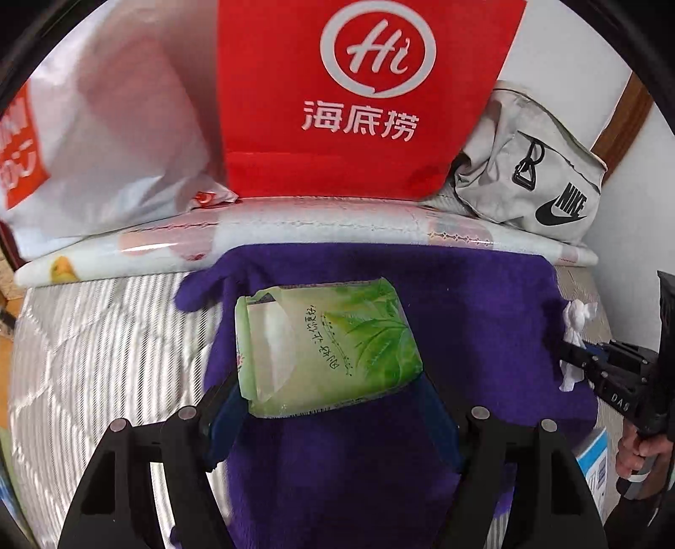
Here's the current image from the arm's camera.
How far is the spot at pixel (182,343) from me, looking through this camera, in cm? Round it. Somewhere near 16 cm.
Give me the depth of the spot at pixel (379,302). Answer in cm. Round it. Roughly 12 cm.
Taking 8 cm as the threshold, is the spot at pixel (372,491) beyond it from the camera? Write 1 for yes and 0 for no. 1
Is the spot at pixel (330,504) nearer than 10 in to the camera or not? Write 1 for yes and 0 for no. 1
